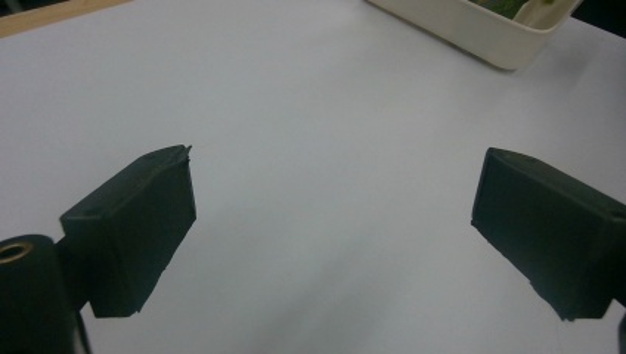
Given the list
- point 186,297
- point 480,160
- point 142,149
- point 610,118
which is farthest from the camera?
point 610,118

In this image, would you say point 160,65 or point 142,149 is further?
point 160,65

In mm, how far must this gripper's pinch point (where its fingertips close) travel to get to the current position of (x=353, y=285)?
105

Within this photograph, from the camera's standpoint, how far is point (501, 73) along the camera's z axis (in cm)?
34.3

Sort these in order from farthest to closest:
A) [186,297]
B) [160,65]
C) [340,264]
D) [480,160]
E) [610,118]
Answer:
[610,118], [160,65], [480,160], [340,264], [186,297]

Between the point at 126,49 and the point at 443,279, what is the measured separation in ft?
1.07

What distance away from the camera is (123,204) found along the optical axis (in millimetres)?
64

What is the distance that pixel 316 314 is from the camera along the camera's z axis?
0.17m

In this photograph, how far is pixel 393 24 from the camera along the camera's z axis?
0.38 meters

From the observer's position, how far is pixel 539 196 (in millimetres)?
71

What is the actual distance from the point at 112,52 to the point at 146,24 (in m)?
0.06

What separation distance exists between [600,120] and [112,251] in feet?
1.36

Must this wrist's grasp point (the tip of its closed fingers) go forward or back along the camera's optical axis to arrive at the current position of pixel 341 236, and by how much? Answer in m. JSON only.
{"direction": "forward", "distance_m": 0.097}

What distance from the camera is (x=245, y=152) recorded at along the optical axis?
237 mm

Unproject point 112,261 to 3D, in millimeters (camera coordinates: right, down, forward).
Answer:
(-39, 16, 62)

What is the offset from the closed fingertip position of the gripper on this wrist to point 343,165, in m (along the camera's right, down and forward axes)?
(0.018, -0.004, 0.133)

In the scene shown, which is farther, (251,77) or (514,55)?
(514,55)

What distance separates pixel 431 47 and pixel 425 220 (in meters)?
0.23

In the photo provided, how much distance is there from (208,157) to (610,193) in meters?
0.32

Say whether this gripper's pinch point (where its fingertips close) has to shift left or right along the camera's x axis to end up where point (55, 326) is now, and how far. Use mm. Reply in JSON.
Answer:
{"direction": "left", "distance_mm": 45}

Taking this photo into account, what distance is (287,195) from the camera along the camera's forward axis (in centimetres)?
21.8

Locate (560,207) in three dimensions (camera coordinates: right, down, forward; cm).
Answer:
(5.2, 0.6, 6.7)

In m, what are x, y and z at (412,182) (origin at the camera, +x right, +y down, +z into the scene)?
(0.074, 0.004, 0.238)

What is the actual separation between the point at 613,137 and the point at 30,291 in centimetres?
41.4

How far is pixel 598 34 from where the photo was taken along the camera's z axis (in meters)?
0.42

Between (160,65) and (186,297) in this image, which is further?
(160,65)

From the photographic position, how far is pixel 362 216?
21.6cm
